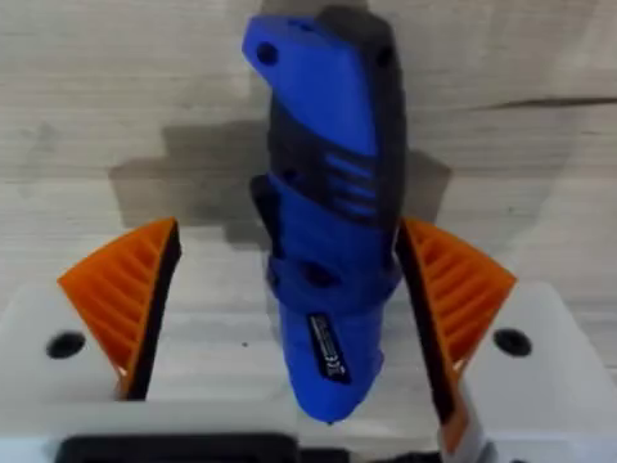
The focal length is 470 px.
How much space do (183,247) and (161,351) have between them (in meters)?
0.088

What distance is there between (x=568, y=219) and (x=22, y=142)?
23.8 cm

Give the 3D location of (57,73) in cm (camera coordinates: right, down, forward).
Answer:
(-9.1, -5.7, 16.3)

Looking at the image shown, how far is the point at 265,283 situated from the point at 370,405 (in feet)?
0.454

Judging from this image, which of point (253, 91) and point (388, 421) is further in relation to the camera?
point (388, 421)

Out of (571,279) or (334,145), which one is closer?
(334,145)

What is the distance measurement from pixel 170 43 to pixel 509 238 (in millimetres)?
172

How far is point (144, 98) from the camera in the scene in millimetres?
172

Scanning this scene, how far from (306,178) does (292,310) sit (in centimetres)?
6.8

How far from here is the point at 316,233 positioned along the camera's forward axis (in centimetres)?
18.1

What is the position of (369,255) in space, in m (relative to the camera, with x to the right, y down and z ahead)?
(0.025, 0.010, 0.193)

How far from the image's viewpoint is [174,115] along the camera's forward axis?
17.7 cm

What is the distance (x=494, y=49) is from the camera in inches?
6.58

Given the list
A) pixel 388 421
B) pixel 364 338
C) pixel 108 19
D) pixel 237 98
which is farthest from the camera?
pixel 388 421

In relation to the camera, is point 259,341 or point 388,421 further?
point 388,421

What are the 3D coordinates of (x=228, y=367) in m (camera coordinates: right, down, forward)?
(-0.050, 0.084, 0.288)

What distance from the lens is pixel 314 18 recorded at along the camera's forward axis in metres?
0.171

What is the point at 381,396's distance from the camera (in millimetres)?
316

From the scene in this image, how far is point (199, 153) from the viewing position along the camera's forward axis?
189 millimetres

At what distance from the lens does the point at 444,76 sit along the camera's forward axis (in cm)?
17.3

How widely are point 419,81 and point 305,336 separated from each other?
119 mm

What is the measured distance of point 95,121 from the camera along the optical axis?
17.7 cm

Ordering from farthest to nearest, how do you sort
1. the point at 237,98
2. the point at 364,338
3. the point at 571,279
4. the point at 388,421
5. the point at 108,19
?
the point at 388,421
the point at 571,279
the point at 364,338
the point at 237,98
the point at 108,19
